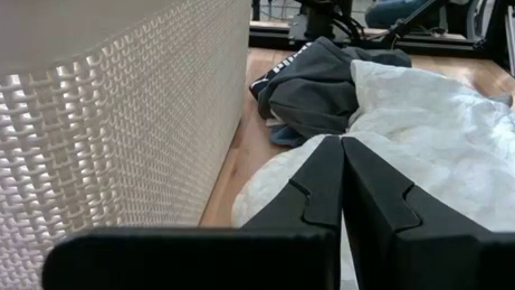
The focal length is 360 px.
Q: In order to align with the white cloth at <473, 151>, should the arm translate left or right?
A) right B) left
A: A)
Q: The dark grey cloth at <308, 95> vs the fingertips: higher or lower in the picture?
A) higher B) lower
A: A)
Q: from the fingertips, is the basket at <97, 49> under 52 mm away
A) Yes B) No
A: B)
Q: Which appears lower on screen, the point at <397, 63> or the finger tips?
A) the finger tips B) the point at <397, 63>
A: A)
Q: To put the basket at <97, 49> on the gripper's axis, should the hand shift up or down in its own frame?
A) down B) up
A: B)
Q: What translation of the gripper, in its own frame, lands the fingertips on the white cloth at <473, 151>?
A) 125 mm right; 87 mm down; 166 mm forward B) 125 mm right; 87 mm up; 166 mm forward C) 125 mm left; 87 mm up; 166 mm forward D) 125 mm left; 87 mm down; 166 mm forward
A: A)
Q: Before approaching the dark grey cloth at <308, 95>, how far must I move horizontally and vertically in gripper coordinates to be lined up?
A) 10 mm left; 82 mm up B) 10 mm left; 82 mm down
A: B)
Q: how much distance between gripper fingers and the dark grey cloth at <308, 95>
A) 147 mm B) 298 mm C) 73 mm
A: B)
